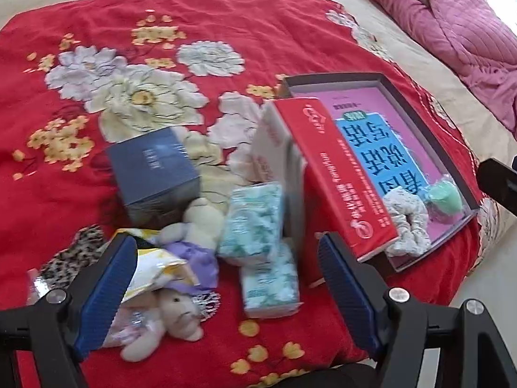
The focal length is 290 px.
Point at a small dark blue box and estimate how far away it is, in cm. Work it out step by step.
Pixel: (157, 179)
Opposite edges: (120, 192), (195, 167)
Size in pixels = √((195 − 120)² + (192 − 167)²) = 79 px
True size ≈ 7.2 cm
Depth = focal length × true size ÷ size in pixels = 290 × 7.2 ÷ 79 = 26.4 cm
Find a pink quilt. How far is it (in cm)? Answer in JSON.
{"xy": [459, 28], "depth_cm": 62.4}
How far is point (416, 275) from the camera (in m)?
0.276
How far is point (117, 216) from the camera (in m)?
0.290
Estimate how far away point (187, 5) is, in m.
0.554
